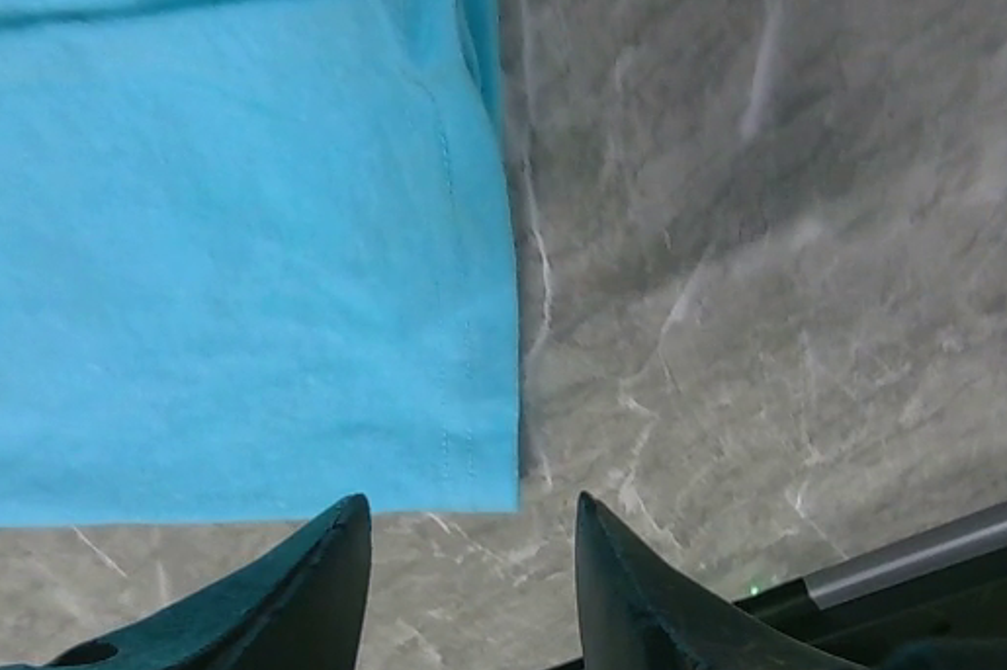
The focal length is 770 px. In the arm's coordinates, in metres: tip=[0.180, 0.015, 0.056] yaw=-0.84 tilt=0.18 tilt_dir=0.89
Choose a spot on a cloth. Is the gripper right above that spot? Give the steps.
Cloth: at (188, 260)
Where the gripper would land: (482, 364)
Gap right in the picture ≈ -0.064 m
Gap up in the picture ≈ 0.029 m
Picture right, in the arm's axes = (cos(yaw), sin(yaw)) = (cos(-0.84), sin(-0.84)) = (0.667, -0.745)
Picture up, in the arm's axes = (-sin(yaw), cos(yaw)) = (0.745, 0.667)
Move = gap right * picture right + gap up * picture up = -0.064 * (0.667, -0.745) + 0.029 * (0.745, 0.667) = (-0.021, 0.067) m
Goal = tip + move = (0.180, 0.015) + (-0.021, 0.067) = (0.159, 0.082) m
Length of the move = sqrt((-0.021)^2 + 0.067^2) = 0.070 m
Lined up (within 0.02 m)? 0.070 >= 0.02, so no
